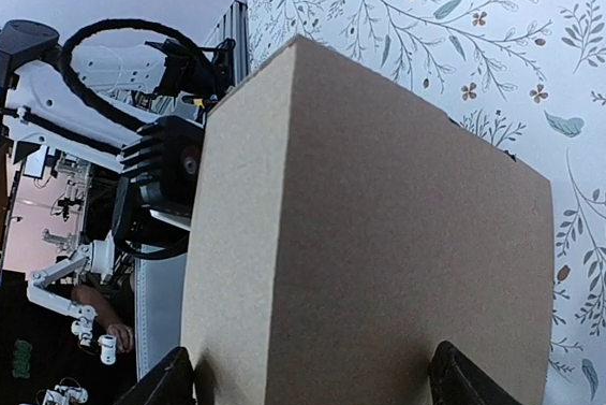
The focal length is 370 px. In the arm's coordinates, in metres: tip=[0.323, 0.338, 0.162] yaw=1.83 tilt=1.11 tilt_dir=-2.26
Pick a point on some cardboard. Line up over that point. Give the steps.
Cardboard: pixel (366, 233)
Where the gripper would land: (311, 366)
Gap right in the image ~ 0.024 m
Gap up in the image ~ 0.033 m
Image right, in the arm's axes = (cos(yaw), sin(yaw)) = (cos(1.83), sin(1.83)) = (-0.256, 0.967)
Image up, in the arm's axes = (-sin(yaw), cos(yaw)) = (-0.967, -0.256)
Move = gap right * image right + gap up * image up = 0.024 * (-0.256, 0.967) + 0.033 * (-0.967, -0.256) = (-0.038, 0.015) m
Target = tip + move = (0.323, 0.338) + (-0.038, 0.015) = (0.285, 0.353) m
Length of the move = sqrt((-0.038)**2 + 0.015**2) = 0.041 m
Already lined up (within 0.02 m)? 0.041 >= 0.02, so no
